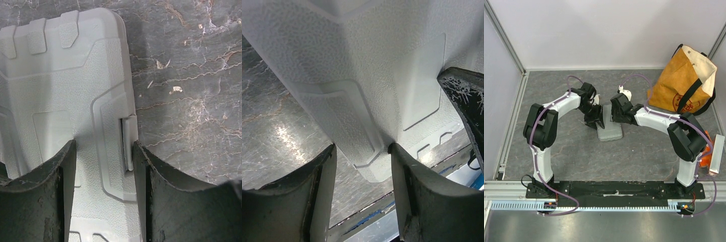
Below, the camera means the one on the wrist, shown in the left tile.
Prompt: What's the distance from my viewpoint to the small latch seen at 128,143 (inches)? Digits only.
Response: 5.7

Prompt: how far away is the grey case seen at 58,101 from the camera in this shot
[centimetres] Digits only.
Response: 14.3

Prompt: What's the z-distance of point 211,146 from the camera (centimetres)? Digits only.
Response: 17.9

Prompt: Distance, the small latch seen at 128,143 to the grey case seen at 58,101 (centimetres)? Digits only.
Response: 6.0

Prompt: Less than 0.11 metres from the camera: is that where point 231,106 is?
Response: no

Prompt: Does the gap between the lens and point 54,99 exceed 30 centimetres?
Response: no

